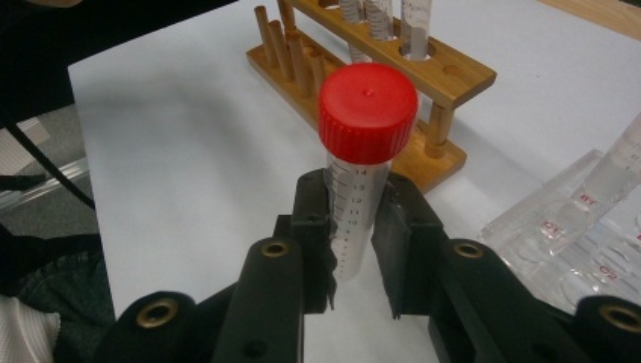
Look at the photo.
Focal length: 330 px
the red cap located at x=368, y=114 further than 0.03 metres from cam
yes
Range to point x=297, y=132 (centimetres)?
29.5
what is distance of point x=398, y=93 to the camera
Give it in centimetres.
5.5
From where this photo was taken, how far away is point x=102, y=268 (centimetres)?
31.7
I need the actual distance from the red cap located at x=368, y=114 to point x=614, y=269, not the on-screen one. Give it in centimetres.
14.4
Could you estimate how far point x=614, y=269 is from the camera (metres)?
0.132
